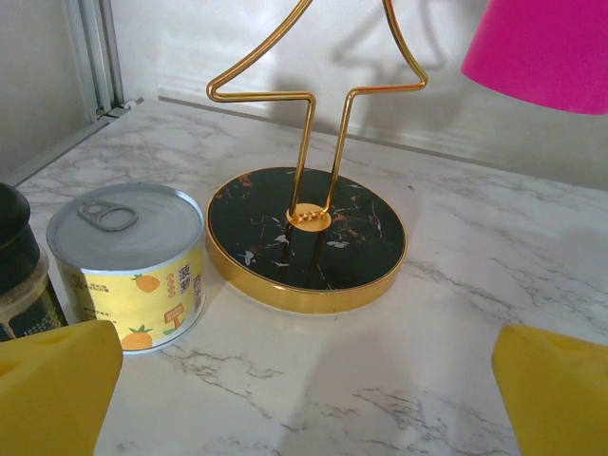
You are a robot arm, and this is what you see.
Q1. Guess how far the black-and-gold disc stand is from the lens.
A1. 26.8 cm

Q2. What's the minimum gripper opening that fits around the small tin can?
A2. 6.8 cm

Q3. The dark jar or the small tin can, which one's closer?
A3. The dark jar

